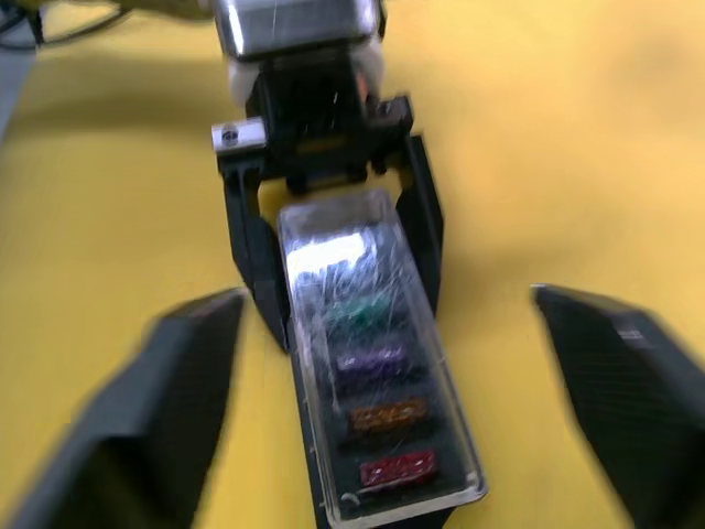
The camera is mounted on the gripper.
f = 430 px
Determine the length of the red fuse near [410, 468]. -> approximately 2 centimetres
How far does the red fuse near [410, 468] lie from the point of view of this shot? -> approximately 11 centimetres
